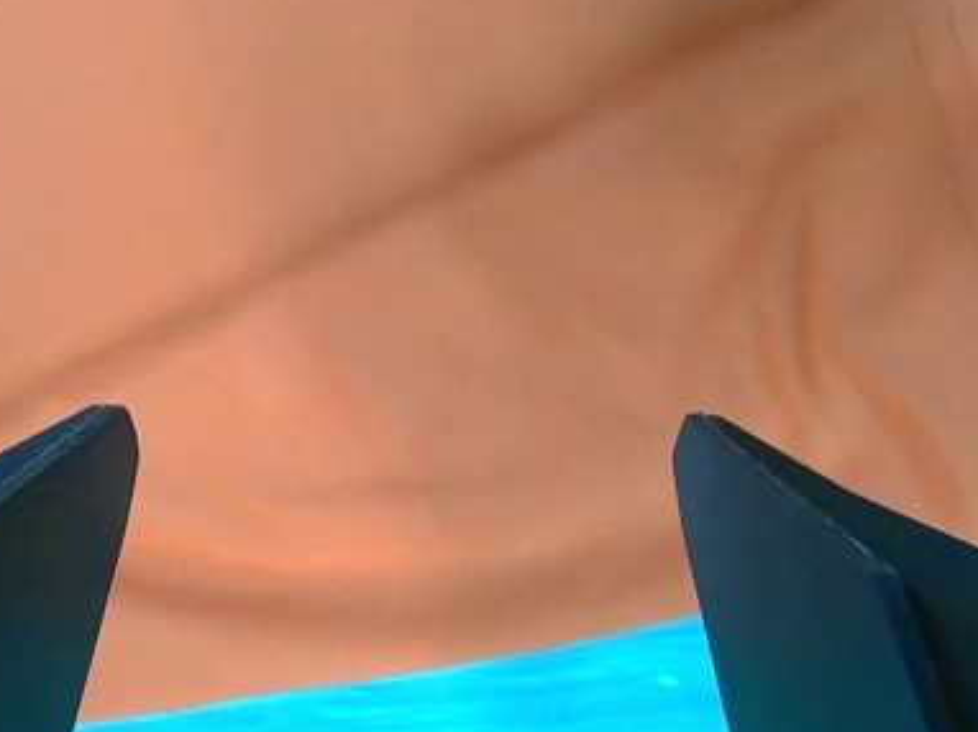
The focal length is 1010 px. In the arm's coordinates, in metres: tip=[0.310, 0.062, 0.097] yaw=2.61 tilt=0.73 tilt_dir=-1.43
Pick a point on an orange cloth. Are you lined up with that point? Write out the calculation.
Orange cloth: pixel (426, 95)
Where the gripper would land if it went straight down: (608, 273)
Error right in the picture ≈ -0.047 m
Error up in the picture ≈ 0.037 m
Picture right, in the arm's axes = (cos(yaw), sin(yaw)) = (cos(2.61), sin(2.61)) = (-0.862, 0.507)
Picture up, in the arm's axes = (-sin(yaw), cos(yaw)) = (-0.507, -0.862)
Move = error right · picture right + error up · picture up = -0.047 · (-0.862, 0.507) + 0.037 · (-0.507, -0.862) = (0.022, -0.056) m
New position = tip + move = (0.310, 0.062) + (0.022, -0.056) = (0.332, 0.006) m
Length of the move = √(0.022² + (-0.056)²) = 0.060 m
Lined up (within 0.02 m)? 0.060 ≥ 0.02, so no
